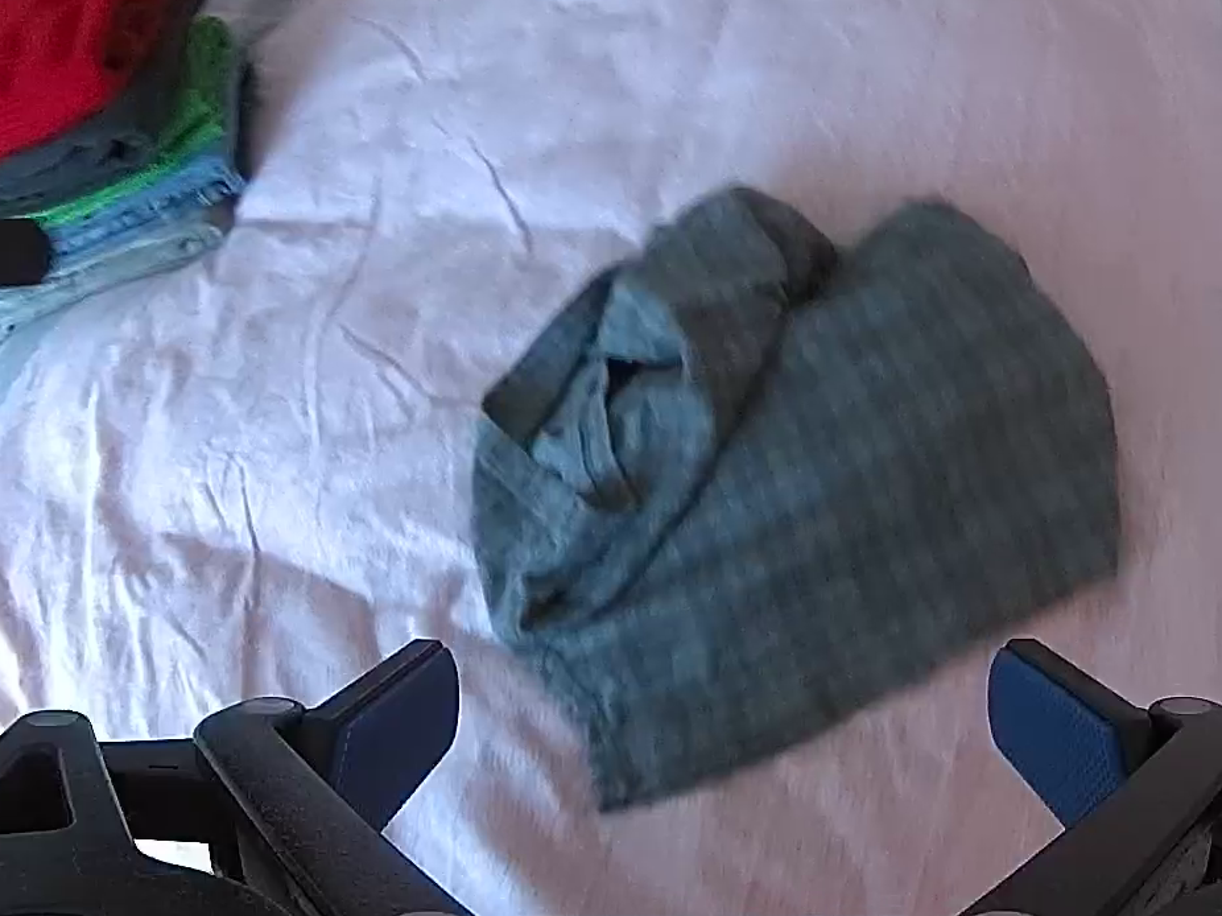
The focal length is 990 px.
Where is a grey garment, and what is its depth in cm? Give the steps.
Position in the image: (771, 470)
Edge pixels: (491, 613), (1052, 307)
Size in the image = sqrt((1052 - 491)^2 + (613 - 307)^2) = 639 px
True size: about 28.8 cm
Distance from the camera = focal length * true size / size in the image = 990 * 28.8 / 639 = 44.6 cm
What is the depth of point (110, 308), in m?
0.640
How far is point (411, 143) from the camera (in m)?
0.650
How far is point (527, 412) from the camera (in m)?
0.495
